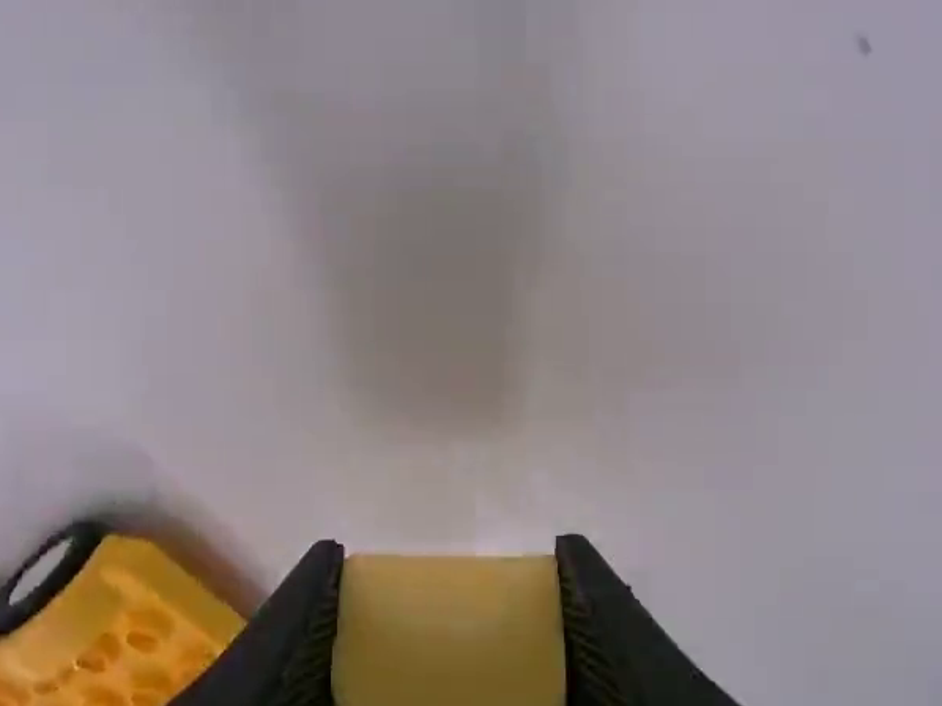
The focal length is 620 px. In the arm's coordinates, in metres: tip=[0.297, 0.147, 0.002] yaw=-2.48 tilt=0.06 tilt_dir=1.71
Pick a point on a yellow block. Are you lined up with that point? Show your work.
Yellow block: at (451, 642)
Going straight down, the gripper lands at: (456, 574)
Offset right in the image ~ 0.000 m
Offset up in the image ~ 0.001 m
Image right, in the arm's axes = (cos(yaw), sin(yaw)) = (cos(-2.48), sin(-2.48)) = (-0.789, -0.614)
Image up, in the arm's axes = (-sin(yaw), cos(yaw)) = (0.614, -0.789)
Move = offset right * image right + offset up * image up = 0.000 * (-0.789, -0.614) + 0.001 * (0.614, -0.789) = (0.001, -0.001) m
Goal = tip + move = (0.297, 0.147) + (0.001, -0.001) = (0.298, 0.146) m
Length of the move = sqrt(0.001**2 + (-0.001)**2) = 0.001 m
Lined up (within 0.02 m)? 0.001 < 0.02, so yes
